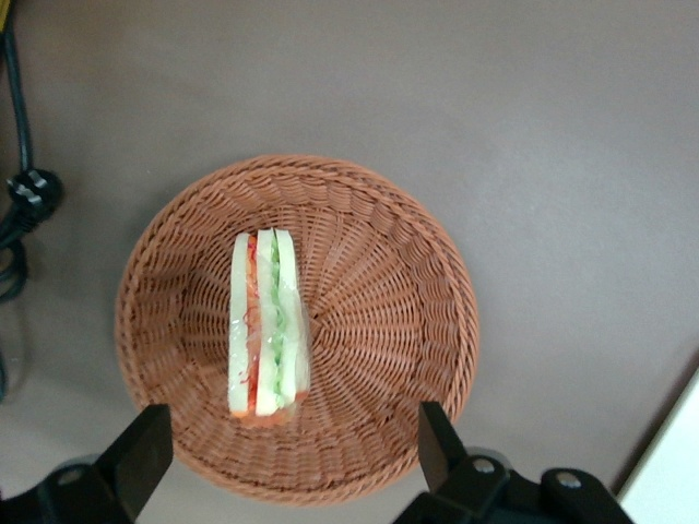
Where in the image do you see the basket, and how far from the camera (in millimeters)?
(371,329), 374 millimeters

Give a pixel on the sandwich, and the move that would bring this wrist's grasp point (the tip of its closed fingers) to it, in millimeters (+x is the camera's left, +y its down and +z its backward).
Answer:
[268, 325], offset (47, -12, -133)

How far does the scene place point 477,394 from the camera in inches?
15.68

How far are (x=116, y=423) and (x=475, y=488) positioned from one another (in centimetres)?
41.8

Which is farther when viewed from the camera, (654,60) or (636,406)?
(636,406)

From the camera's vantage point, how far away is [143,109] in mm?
365

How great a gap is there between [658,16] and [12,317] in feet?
2.055

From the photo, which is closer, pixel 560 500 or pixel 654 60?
pixel 560 500

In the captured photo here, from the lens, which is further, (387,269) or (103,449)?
(103,449)

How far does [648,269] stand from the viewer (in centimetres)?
37.8

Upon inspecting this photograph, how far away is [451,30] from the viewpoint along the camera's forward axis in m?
0.352

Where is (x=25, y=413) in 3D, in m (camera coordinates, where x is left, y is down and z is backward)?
(0.318, 0.142, -0.411)

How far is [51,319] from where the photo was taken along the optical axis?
39.6cm

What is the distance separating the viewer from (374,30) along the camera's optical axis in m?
0.353

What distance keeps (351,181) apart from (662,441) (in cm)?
38.1

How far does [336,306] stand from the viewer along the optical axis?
37.1 cm

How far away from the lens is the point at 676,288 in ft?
1.248

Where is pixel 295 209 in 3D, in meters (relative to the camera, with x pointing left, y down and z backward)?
(0.049, -0.050, -0.362)

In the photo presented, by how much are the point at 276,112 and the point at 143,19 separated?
5.31 inches
